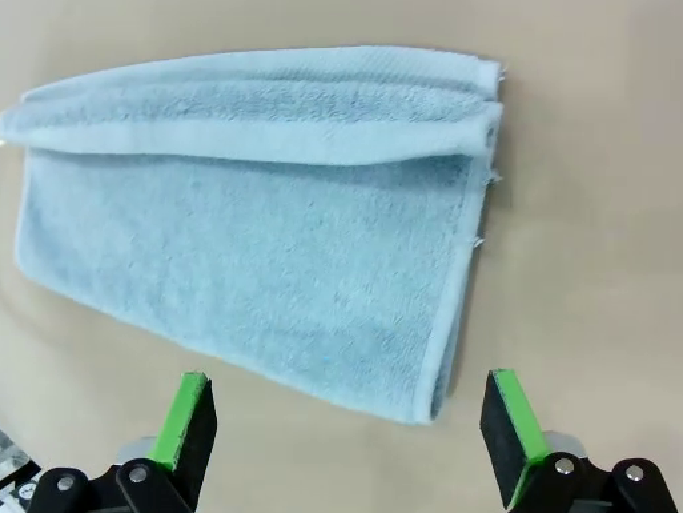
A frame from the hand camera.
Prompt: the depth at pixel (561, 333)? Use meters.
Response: ~0.188 m

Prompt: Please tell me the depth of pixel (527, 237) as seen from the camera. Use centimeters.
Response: ~18.6 cm

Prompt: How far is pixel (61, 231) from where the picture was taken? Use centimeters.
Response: ~31.5 cm

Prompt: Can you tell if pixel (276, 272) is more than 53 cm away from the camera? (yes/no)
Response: no

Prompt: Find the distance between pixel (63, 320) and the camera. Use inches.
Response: ~14.2 in

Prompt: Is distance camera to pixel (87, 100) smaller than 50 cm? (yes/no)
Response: yes

